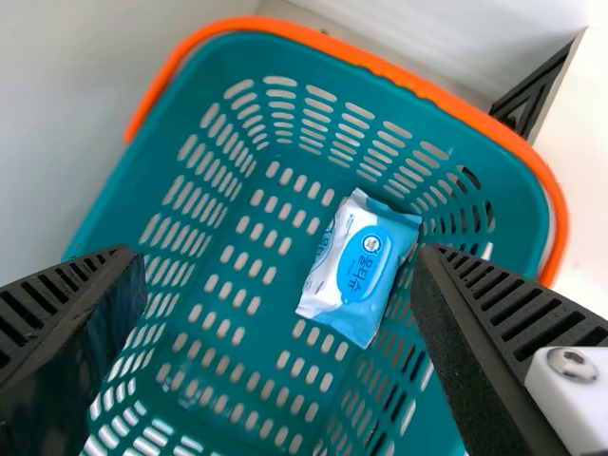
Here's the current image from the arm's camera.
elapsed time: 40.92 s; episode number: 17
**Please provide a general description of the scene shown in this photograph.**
The photograph looks down into a teal plastic basket with slotted sides and an orange rim or handle, which holds a blue and white packet with Korean lettering. Two dark, ridged gripper fingers enter from the lower left and lower right. Pale surfaces surround the basket.

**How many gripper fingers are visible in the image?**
Two gripper fingers are visible.

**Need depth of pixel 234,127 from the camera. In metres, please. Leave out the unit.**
0.322

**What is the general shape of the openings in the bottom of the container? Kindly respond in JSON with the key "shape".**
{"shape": "elongated rounded slots"}

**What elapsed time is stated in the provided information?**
40.92 s

